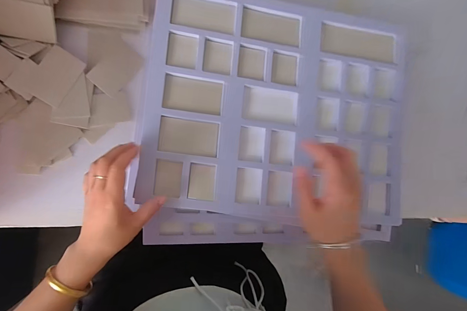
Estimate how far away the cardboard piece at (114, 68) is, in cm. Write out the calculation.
Edge pixels: (89, 35), (136, 74)
True span ~ 10.4 cm
Span in the image = sqrt((136 - 89)**2 + (74 - 35)**2) = 61 px
Focal length ~ 270 px
Distance = focal length * true span / span in the image = 270 * 10.4 / 61 = 46.0 cm
